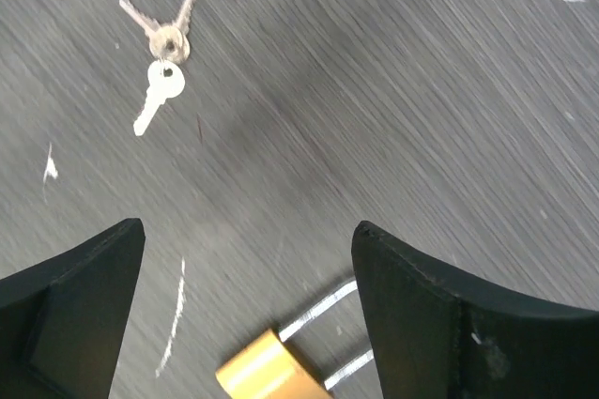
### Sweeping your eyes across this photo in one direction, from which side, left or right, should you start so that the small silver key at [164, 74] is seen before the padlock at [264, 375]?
Left

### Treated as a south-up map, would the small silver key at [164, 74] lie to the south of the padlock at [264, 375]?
Yes

